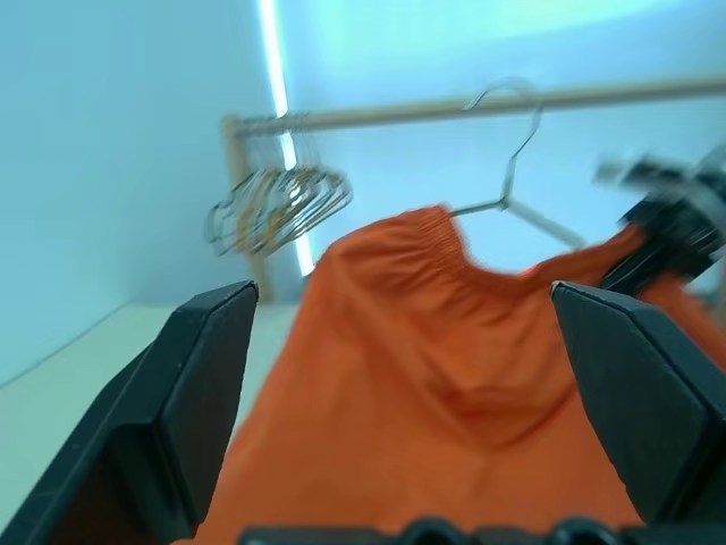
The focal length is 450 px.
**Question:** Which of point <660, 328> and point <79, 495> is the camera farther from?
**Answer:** point <660, 328>

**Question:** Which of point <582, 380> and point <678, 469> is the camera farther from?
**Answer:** point <582, 380>

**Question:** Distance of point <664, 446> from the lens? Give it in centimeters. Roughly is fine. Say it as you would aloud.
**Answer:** seven centimetres

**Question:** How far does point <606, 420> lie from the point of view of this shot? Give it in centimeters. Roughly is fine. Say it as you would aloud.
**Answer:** nine centimetres

